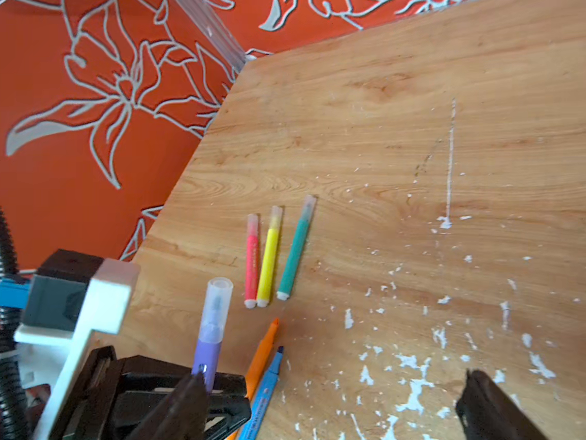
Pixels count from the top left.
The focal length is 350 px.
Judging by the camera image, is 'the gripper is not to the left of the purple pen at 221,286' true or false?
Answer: true
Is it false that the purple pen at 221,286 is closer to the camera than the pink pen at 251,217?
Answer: no
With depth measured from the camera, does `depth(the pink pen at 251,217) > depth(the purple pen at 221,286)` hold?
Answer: yes
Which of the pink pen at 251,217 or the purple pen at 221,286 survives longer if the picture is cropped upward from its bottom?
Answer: the pink pen
